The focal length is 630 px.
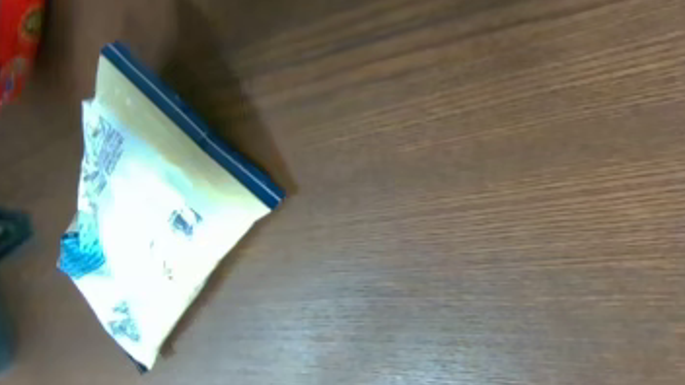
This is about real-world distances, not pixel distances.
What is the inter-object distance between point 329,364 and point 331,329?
24 mm

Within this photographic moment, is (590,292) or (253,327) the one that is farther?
(253,327)

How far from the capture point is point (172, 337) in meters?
0.486

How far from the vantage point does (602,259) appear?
25.4cm

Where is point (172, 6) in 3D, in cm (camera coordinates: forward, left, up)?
(39.9, 10.0, 11.1)

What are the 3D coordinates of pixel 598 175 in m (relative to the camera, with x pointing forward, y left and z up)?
(0.248, -0.105, 0.007)

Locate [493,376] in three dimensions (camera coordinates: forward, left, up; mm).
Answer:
(303, -75, -91)

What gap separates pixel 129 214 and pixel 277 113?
0.141 m

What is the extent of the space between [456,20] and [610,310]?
0.142m

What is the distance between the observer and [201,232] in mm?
406

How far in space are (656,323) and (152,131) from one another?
29.8cm

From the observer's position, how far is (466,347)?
310 millimetres

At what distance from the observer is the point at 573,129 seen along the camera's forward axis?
0.251 meters

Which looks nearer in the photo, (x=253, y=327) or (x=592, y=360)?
(x=592, y=360)

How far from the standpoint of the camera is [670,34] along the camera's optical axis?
0.219 meters

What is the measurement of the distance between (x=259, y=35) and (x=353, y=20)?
67mm

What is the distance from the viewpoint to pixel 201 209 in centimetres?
39.7

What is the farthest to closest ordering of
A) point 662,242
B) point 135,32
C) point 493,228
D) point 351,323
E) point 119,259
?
point 119,259
point 135,32
point 351,323
point 493,228
point 662,242

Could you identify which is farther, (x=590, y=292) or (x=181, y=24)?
(x=181, y=24)

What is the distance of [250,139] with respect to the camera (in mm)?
380

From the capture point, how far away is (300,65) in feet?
1.122

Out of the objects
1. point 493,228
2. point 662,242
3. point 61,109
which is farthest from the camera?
point 61,109

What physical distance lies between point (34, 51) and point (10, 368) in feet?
1.242
